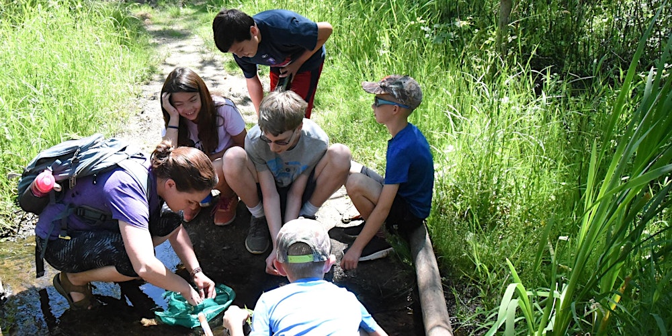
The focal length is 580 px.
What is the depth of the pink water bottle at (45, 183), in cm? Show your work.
Endpoints: (32, 191), (54, 177)
Physical size ~ 11.9 cm
Size in the image = sqrt((54 - 32)**2 + (191 - 177)**2) = 26 px
Distance from the camera = focal length * physical size / size in the image = 580 * 11.9 / 26 = 265.5 cm
